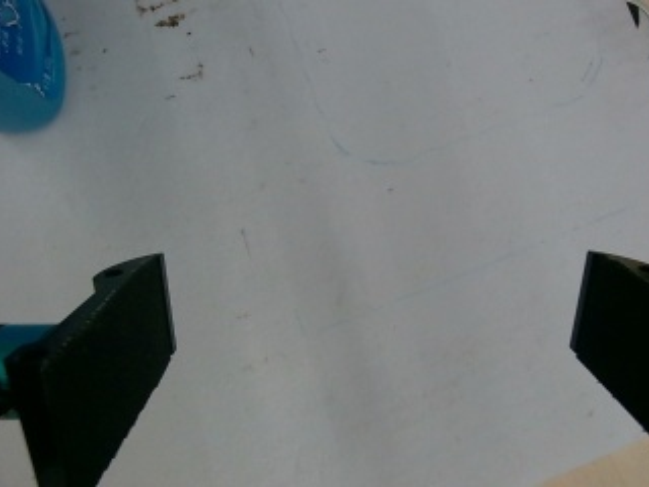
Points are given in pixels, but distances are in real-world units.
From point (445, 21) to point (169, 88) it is 16.4 cm.
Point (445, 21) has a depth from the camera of 25.8 cm.
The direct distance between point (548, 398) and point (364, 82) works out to 20.7 cm.
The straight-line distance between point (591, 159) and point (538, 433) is 16.1 cm.
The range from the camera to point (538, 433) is 24.6 cm.
